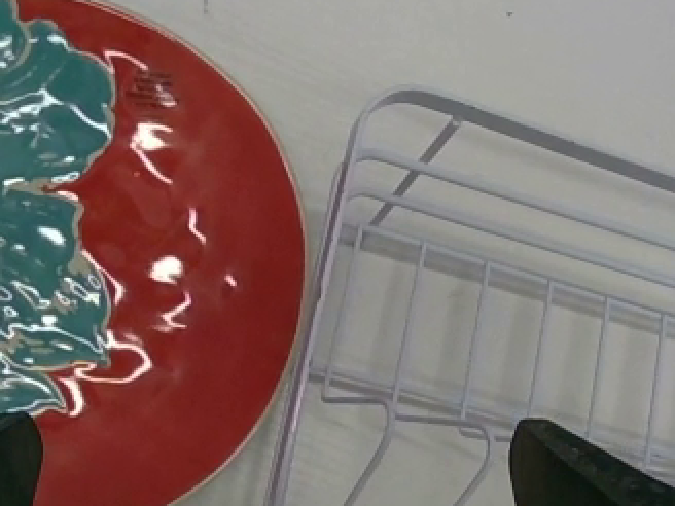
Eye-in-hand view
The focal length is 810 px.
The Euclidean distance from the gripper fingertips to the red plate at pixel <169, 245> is 0.188 metres.
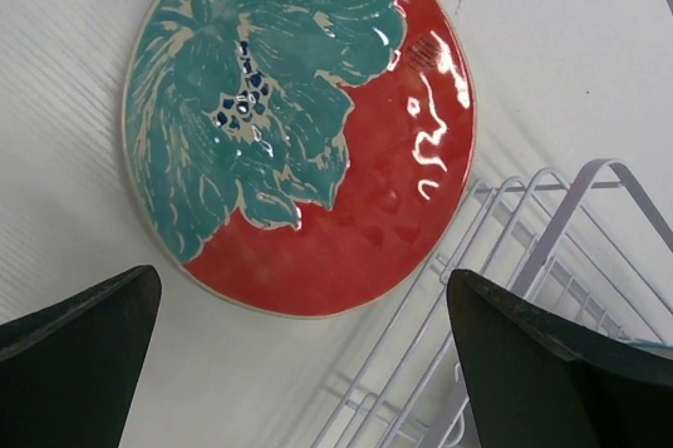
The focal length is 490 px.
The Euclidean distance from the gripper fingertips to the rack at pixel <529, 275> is 0.134 metres.
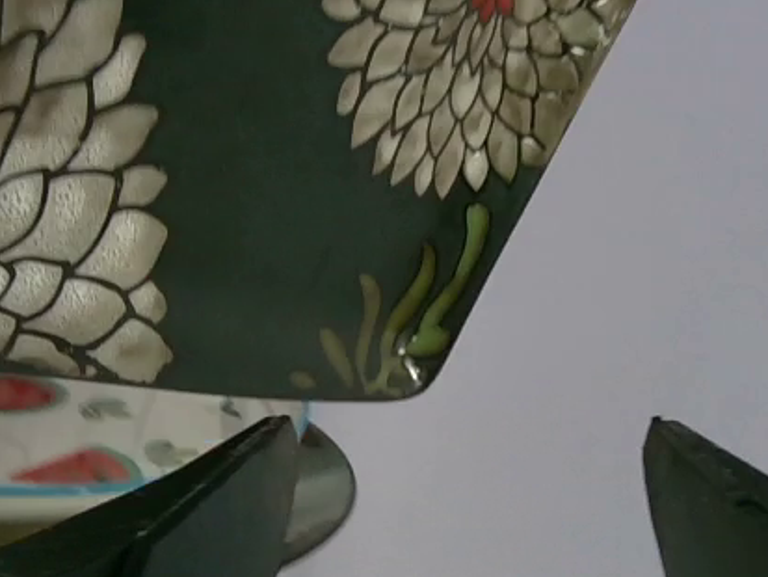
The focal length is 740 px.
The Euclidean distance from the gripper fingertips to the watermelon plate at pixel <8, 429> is 0.157 metres.
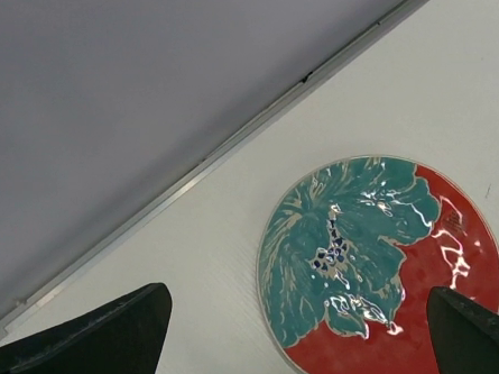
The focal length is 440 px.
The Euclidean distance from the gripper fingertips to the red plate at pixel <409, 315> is 0.253 metres.
